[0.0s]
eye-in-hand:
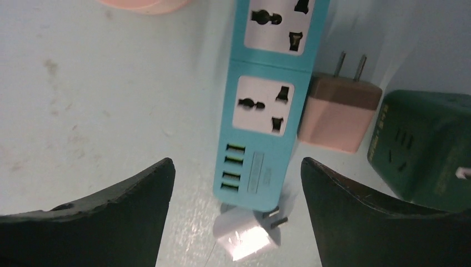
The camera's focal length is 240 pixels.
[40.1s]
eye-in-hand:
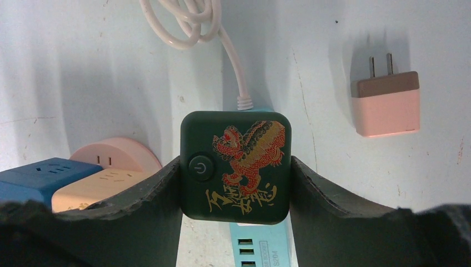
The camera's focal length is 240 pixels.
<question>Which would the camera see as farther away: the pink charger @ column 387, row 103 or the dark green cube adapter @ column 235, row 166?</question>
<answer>the pink charger</answer>
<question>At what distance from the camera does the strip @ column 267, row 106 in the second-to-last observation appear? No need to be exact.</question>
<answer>approximately 15 centimetres</answer>
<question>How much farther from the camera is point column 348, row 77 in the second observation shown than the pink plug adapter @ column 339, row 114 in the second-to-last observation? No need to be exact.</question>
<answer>5 centimetres</answer>
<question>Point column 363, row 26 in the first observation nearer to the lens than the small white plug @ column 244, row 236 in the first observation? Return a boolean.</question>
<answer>true</answer>
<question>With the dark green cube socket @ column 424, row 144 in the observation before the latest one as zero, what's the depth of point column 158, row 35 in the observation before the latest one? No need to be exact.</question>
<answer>approximately 5 centimetres</answer>
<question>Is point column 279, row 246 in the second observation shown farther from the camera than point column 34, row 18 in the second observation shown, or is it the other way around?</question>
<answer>point column 34, row 18 in the second observation shown</answer>
